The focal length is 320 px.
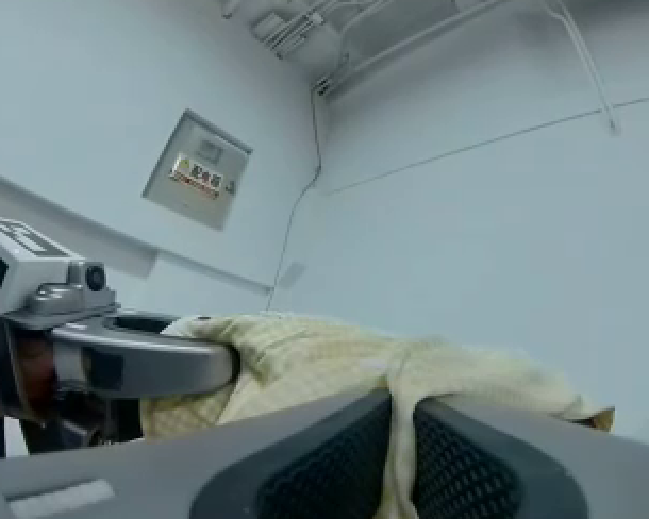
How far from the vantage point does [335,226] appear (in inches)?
73.86

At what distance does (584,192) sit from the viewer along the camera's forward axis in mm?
877

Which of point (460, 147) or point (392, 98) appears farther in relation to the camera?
point (392, 98)

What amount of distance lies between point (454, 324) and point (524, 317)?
10.58 inches

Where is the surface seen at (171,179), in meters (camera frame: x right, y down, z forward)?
(-0.814, -0.404, 1.638)

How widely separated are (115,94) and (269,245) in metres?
1.17

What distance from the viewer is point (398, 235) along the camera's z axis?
1.48 meters

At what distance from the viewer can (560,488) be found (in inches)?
1.93

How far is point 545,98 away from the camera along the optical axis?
1.08m

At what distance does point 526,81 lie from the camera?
3.870ft

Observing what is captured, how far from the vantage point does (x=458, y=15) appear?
145.8 cm

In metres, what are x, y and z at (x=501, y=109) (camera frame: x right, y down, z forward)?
(0.803, -0.705, 1.248)

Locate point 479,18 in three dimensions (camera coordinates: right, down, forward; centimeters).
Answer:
(88.3, -147.6, 148.5)

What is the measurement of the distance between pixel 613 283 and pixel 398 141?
1.32 meters

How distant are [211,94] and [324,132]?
87.3 cm

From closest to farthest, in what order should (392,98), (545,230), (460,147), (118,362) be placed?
(118,362), (545,230), (460,147), (392,98)

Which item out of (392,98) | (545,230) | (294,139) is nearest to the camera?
(545,230)

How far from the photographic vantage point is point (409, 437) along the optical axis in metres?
0.10

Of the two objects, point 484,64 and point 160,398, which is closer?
point 160,398

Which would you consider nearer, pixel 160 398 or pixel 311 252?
pixel 160 398

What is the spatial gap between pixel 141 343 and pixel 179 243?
1.63 metres

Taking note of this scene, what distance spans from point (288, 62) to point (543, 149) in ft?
6.23

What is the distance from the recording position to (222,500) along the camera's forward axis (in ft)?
0.19
